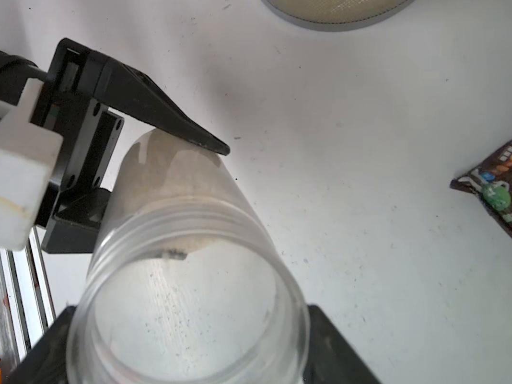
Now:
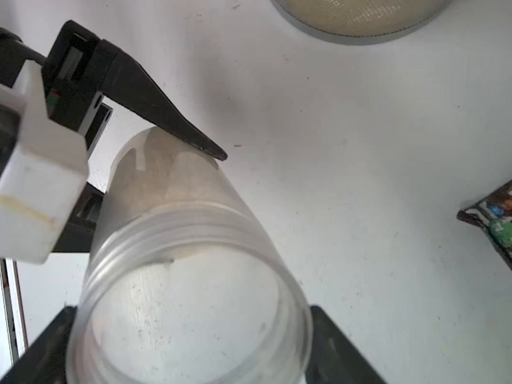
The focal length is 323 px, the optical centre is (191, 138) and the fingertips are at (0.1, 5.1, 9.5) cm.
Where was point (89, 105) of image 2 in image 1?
[86, 112]
